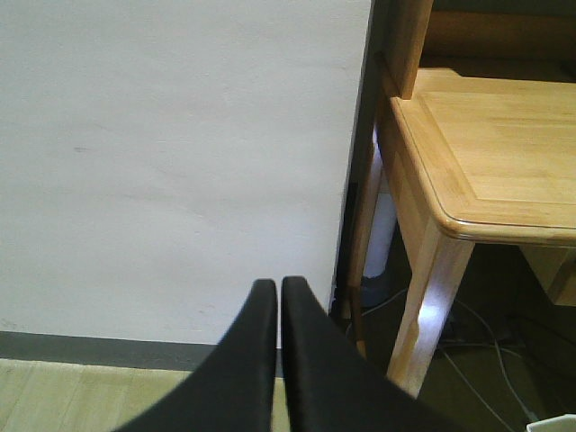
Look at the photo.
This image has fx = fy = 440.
Query: How far is the desk near (504, 152) from where the picture was taken? Report lengths in cm.
Result: About 55.8cm.
Query: What is the distance between the camera and pixel (220, 322)? Report lengths in cm.
Result: About 100.4cm.
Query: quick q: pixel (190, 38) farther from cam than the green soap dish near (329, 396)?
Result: Green soap dish not found.
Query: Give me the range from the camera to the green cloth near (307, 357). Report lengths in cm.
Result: Not visible.
